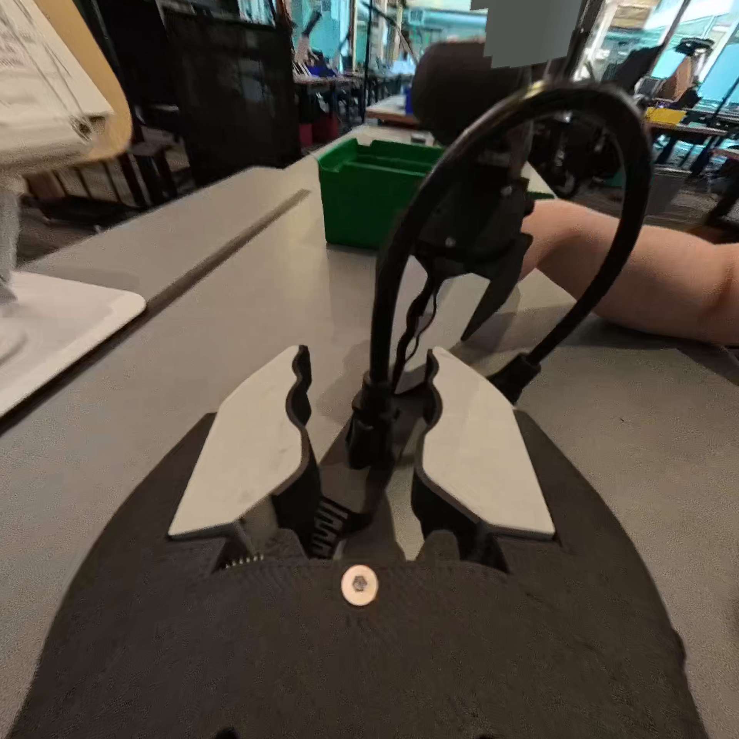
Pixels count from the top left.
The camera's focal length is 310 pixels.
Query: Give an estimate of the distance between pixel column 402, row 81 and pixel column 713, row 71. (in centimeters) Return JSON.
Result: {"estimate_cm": 424.4}
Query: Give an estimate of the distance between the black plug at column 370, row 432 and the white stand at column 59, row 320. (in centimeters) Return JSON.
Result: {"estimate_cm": 29.8}
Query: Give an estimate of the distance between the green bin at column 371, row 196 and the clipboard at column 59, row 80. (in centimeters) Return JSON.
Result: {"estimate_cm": 27.4}
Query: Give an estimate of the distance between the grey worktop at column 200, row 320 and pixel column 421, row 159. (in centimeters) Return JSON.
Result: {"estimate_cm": 45.7}
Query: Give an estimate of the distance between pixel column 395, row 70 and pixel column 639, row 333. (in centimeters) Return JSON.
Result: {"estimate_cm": 664.2}
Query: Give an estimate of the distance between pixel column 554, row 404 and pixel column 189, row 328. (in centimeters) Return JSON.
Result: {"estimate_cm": 32.4}
